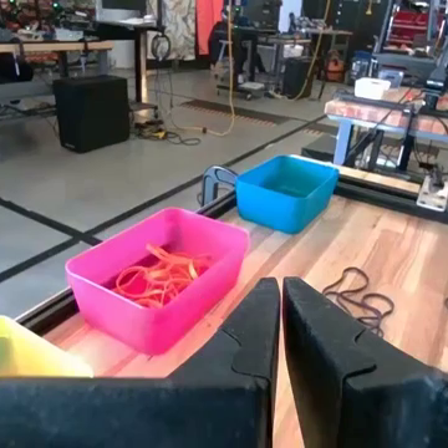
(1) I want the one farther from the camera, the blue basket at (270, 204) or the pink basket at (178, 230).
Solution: The blue basket, I'd say.
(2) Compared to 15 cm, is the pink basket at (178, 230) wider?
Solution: yes
